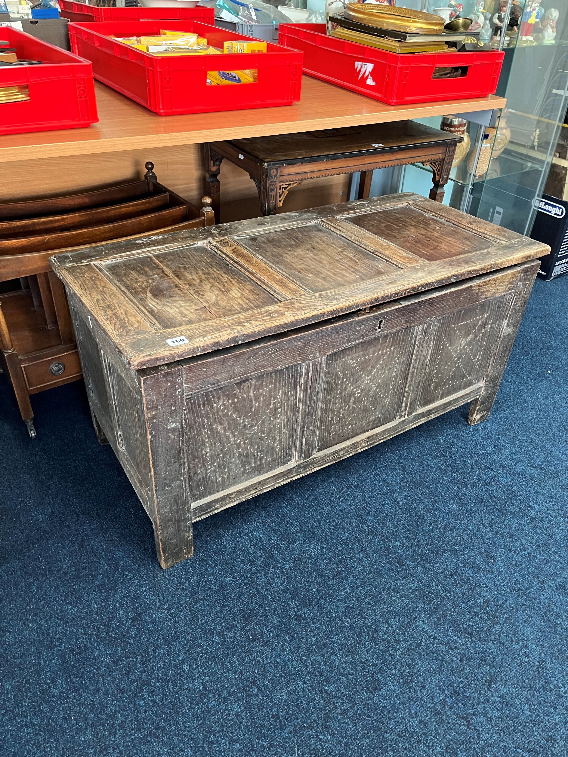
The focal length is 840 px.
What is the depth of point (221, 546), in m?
2.030
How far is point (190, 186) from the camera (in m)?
2.585
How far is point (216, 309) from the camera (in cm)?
180.6
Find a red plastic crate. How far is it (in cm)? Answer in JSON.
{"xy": [187, 70], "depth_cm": 196.7}
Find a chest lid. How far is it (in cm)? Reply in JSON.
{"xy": [278, 273], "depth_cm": 193.6}
